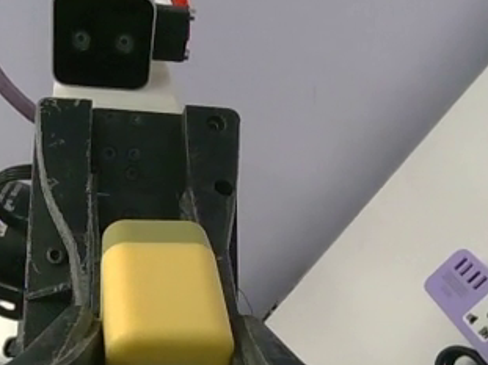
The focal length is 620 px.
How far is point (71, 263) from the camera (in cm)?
20.1
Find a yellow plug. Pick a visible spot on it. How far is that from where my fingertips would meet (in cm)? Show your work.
Where the fingertips would meet: pixel (164, 323), depth ~ 14.9 cm
Yellow plug: pixel (167, 328), depth ~ 11.6 cm
Forward = object depth - fingertip depth = 11.6 - 14.9 = -3.3 cm
Right of the fingertips ~ 0.1 cm
Down from the fingertips ~ -0.3 cm
Distance = sqrt(forward**2 + right**2 + down**2) = sqrt((-3.3)**2 + 0.1**2 + (-0.3)**2) = 3.3 cm
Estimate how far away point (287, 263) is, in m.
0.80
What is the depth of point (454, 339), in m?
0.51
